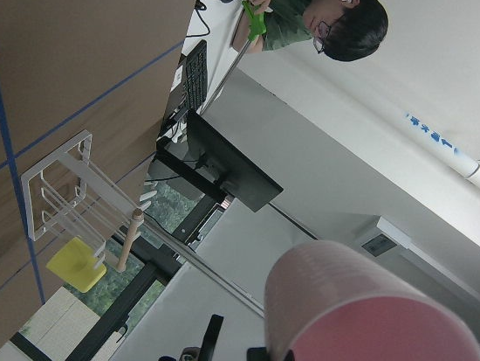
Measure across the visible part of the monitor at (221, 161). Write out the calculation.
True span ~ 31.2 cm
Edges: (187, 132), (267, 202)
Span in the image = sqrt((267 - 187)**2 + (202 - 132)**2) = 106 px
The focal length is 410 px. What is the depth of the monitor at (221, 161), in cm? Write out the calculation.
Depth = focal length * true span / span in the image = 410 * 31.2 / 106 = 120.7 cm
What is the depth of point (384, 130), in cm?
254.4
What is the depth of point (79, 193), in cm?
84.4
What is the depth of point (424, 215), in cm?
240.3
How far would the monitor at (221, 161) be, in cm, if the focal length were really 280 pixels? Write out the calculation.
Depth = focal length * true span / span in the image = 280 * 31.2 / 106 = 82.4 cm
